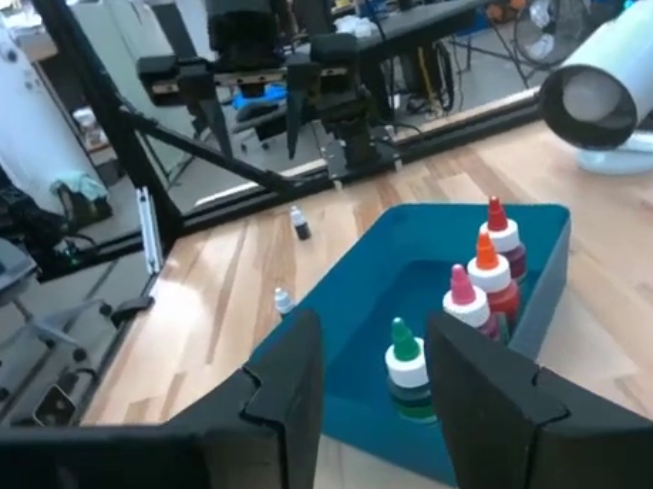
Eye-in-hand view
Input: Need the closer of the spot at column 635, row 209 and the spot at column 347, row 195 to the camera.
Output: the spot at column 635, row 209
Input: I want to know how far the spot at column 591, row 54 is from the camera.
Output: 47.3 centimeters
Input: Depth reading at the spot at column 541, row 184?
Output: 58.1 centimeters
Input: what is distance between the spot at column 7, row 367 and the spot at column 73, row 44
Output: 230.8 centimeters
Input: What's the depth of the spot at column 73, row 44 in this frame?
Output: 68.4 centimeters
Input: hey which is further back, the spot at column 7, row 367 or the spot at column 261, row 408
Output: the spot at column 7, row 367
